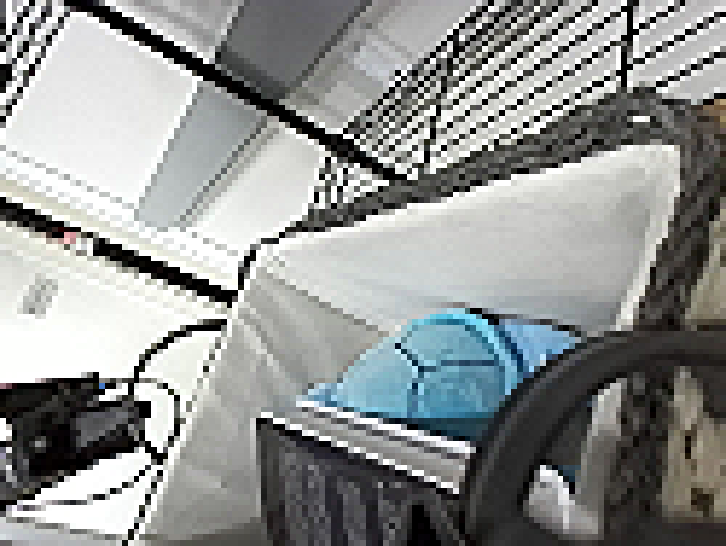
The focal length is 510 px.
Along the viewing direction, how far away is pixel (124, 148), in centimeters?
122.6 cm, roughly.

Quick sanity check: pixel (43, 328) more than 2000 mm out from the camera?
yep

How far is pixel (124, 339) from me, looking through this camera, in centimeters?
Depth: 295.9 cm.

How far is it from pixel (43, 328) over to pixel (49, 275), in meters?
Roughly 0.292 m in a straight line.

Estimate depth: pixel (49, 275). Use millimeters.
Roughly 2831 mm.

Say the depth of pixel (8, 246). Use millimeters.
Somewhere near 2718 mm.

